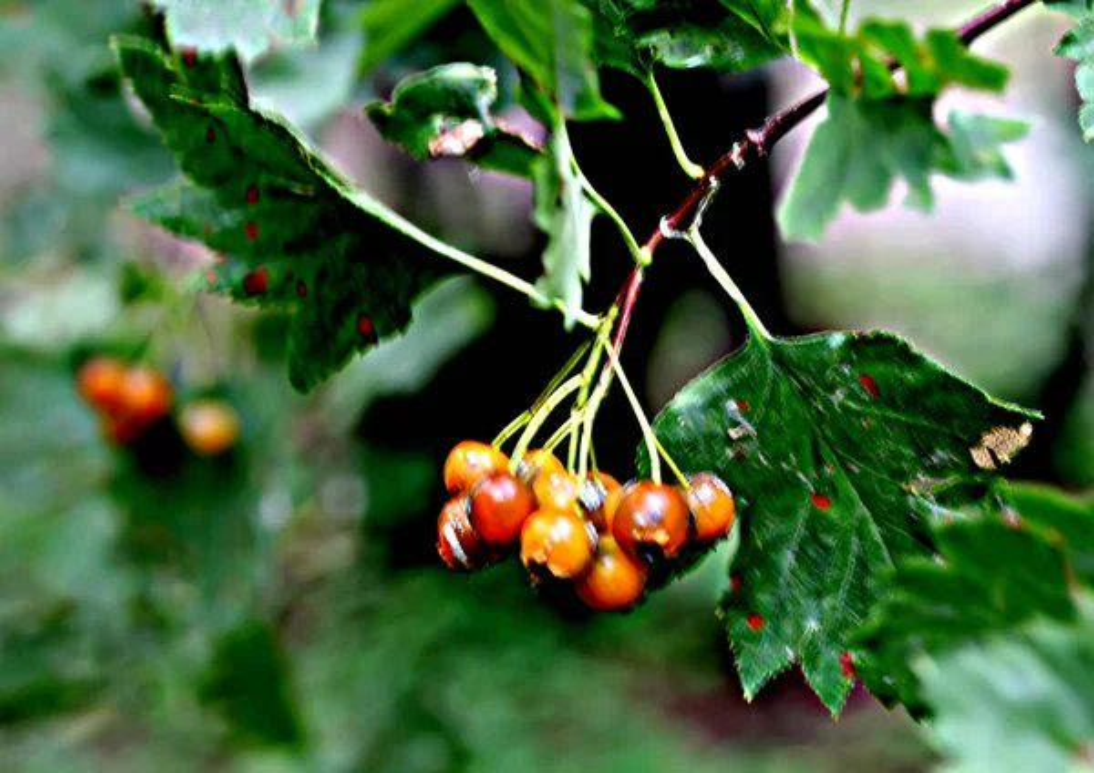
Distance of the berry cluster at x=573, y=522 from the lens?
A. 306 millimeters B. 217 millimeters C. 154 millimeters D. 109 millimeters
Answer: B. 217 millimeters
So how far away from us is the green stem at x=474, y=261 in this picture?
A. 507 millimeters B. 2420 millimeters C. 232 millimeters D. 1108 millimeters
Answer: C. 232 millimeters
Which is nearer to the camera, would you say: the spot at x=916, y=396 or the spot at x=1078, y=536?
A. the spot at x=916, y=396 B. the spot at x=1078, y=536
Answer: B. the spot at x=1078, y=536
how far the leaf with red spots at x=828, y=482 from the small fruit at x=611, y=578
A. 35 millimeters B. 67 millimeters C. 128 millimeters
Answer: A. 35 millimeters
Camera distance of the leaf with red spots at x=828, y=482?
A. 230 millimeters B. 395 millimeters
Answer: A. 230 millimeters
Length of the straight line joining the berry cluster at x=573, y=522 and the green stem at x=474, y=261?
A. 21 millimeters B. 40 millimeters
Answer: B. 40 millimeters
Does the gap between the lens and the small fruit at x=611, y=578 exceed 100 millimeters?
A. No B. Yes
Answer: B. Yes
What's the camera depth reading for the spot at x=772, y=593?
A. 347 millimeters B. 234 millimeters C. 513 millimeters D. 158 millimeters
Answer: B. 234 millimeters
